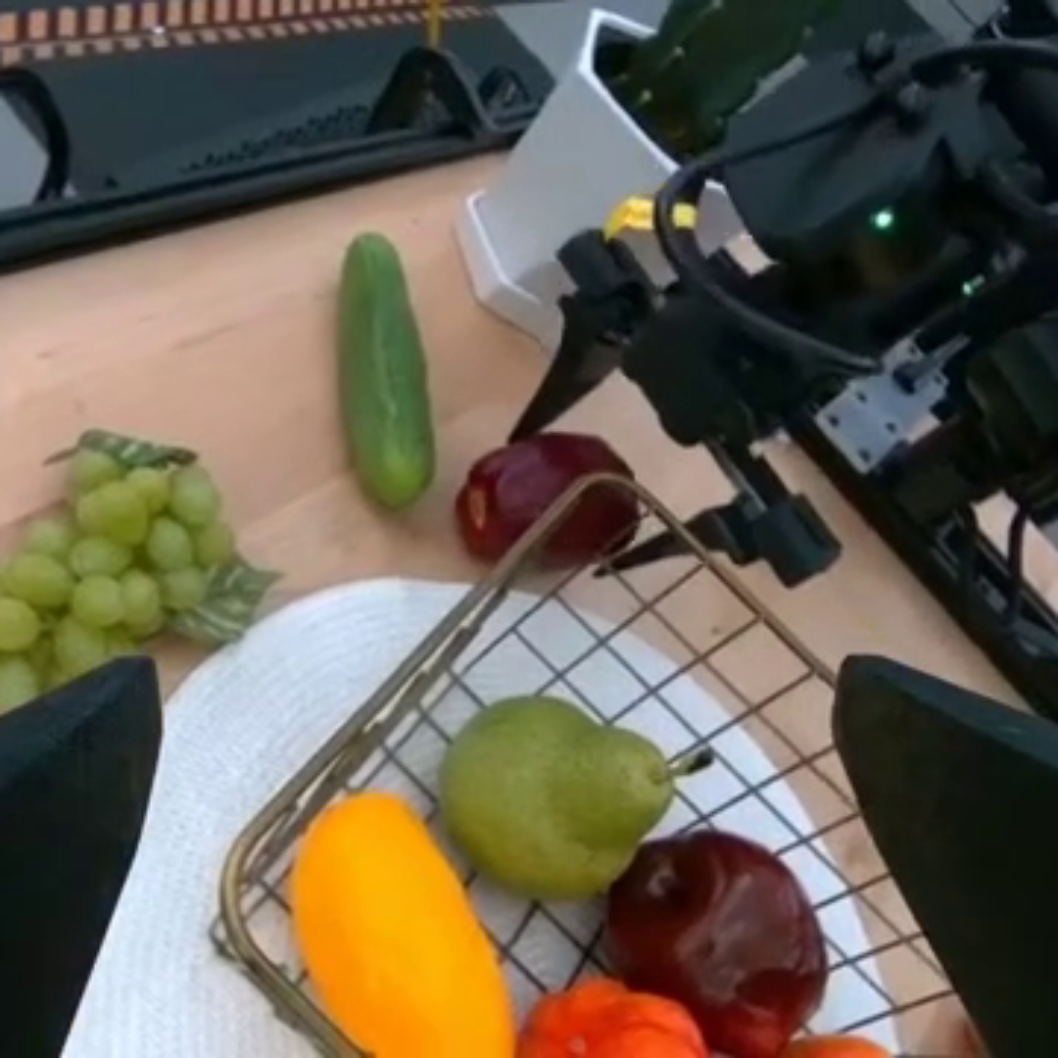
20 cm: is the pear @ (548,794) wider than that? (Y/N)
N.
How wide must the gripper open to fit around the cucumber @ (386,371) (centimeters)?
4.2 cm.
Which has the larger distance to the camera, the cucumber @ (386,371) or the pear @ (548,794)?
The cucumber.
